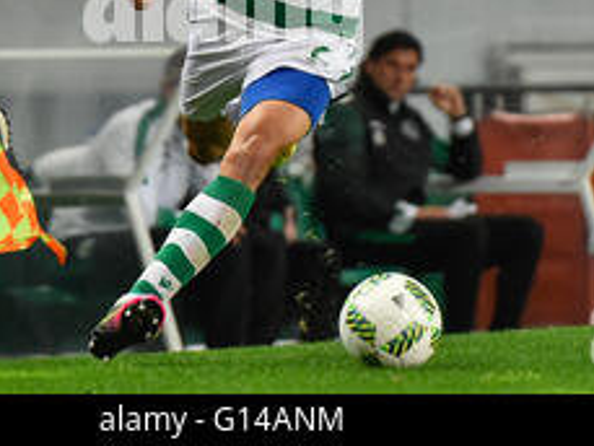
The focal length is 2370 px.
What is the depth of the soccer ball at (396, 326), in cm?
719.9
